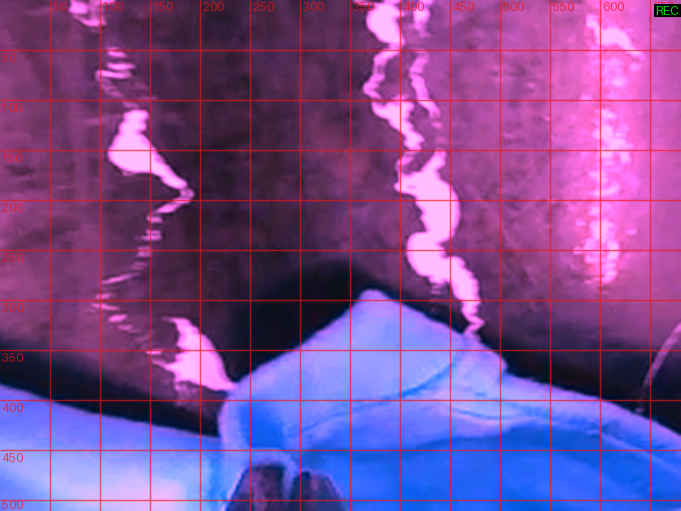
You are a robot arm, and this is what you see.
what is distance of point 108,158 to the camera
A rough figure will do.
13 centimetres
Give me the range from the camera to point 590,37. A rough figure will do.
14 centimetres
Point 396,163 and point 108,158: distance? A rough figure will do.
4 centimetres
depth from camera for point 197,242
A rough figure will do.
14 centimetres
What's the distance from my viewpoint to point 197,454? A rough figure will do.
15 centimetres
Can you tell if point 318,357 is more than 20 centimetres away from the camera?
No
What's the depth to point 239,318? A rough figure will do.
15 centimetres
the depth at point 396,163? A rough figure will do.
14 centimetres
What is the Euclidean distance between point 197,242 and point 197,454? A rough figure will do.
3 centimetres
